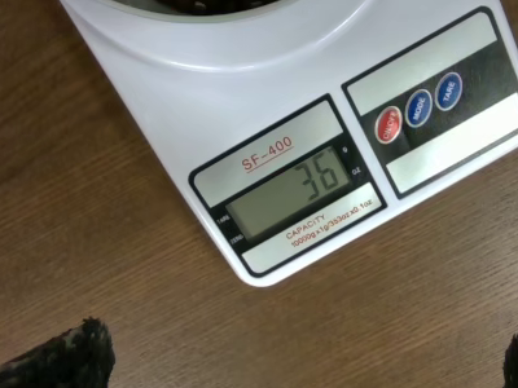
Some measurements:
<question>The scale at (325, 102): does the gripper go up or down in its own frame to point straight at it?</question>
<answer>Up.</answer>
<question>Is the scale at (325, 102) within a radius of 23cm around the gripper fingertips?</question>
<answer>Yes.</answer>
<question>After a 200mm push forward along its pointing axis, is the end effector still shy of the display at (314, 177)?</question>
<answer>No.</answer>
